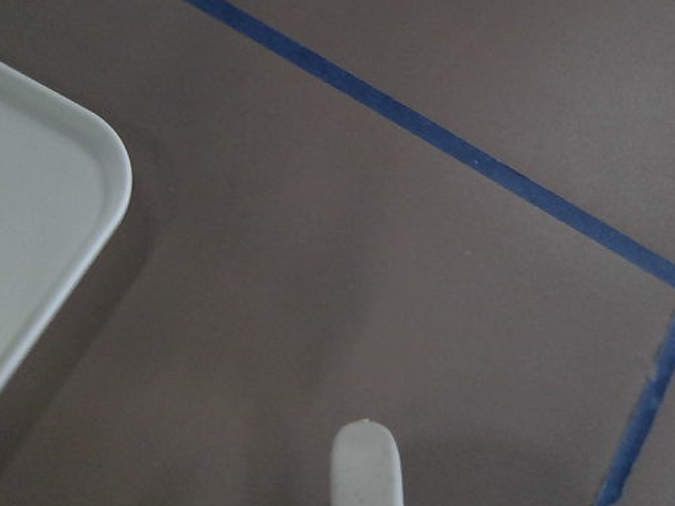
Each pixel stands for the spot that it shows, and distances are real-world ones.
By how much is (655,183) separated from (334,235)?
0.153m

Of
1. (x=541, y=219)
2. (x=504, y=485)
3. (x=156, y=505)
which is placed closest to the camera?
(x=156, y=505)

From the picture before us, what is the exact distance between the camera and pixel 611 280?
0.273 m

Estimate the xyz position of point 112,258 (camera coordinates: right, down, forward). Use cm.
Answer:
(-8.9, 0.2, 24.2)

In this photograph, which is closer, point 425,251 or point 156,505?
point 156,505

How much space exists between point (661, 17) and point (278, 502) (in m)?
0.290

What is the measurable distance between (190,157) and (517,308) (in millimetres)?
152

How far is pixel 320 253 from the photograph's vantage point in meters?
0.256

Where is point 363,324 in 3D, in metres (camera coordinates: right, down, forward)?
(0.011, 0.029, 0.253)

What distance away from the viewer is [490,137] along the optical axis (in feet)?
0.918

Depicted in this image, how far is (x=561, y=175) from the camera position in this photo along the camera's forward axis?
281mm

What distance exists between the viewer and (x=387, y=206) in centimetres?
26.5

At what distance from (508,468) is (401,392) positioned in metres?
0.052

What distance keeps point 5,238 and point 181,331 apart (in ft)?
0.251

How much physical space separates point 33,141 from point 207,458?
0.470 ft

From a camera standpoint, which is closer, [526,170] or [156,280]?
[156,280]

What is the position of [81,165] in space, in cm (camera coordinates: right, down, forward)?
(-10.3, -3.5, 24.6)

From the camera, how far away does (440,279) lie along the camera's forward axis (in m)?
0.262

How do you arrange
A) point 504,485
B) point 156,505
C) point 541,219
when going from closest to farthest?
point 156,505
point 504,485
point 541,219

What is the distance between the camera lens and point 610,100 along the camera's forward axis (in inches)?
11.57

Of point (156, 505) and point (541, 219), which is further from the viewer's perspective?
point (541, 219)

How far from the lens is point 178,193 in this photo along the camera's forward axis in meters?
0.252

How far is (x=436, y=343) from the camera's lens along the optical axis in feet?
0.839
